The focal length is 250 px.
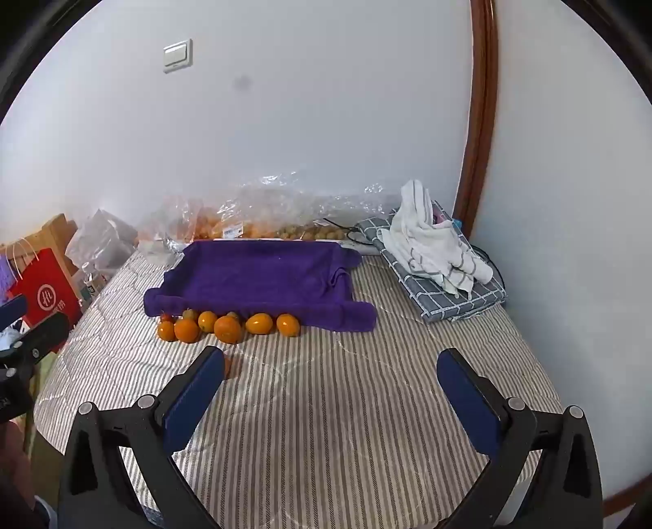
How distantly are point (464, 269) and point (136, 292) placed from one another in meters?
0.674

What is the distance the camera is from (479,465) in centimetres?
19.0

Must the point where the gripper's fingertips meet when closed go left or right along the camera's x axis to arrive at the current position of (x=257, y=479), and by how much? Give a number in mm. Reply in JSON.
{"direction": "left", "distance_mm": 76}

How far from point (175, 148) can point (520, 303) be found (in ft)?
3.134

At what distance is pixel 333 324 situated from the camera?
0.376m

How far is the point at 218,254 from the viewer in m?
0.523

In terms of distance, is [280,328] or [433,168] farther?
[433,168]

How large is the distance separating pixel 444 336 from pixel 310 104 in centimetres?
57.6

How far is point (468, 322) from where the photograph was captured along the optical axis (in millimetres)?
396

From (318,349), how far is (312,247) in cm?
24.6

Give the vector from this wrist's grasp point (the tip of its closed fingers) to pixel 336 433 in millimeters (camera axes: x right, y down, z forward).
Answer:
(6, 141, 113)

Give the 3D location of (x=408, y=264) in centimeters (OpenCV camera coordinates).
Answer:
(14.7, -2.1, 45.8)

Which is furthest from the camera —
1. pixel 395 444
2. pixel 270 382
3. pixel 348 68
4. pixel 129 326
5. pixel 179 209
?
pixel 179 209

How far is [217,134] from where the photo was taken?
20.57 inches

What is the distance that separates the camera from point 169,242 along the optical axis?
0.533m

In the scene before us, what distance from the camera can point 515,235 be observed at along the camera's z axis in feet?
1.559

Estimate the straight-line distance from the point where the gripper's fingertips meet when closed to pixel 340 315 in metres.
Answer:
0.243

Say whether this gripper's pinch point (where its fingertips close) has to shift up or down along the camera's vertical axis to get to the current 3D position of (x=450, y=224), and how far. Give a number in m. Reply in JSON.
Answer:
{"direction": "up", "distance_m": 0.141}

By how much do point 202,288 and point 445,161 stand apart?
68.5 centimetres

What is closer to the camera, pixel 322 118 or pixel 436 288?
pixel 436 288

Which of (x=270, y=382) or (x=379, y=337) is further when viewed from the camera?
(x=379, y=337)

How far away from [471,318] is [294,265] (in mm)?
359

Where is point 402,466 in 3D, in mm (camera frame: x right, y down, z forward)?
(78, 205, 206)

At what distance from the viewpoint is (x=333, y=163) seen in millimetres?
597

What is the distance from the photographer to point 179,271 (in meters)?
0.437

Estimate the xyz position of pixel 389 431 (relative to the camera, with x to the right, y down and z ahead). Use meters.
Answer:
(0.069, 0.179, 0.245)

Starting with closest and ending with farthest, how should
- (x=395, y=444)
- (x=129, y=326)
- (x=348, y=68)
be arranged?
(x=395, y=444) → (x=129, y=326) → (x=348, y=68)
